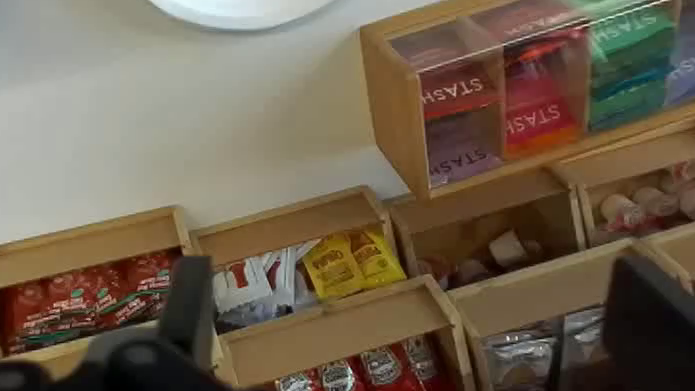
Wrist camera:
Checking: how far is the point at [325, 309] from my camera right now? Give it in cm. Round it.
~57 centimeters
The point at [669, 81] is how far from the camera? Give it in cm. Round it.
~57 centimeters
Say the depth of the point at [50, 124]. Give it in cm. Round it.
~52 centimeters
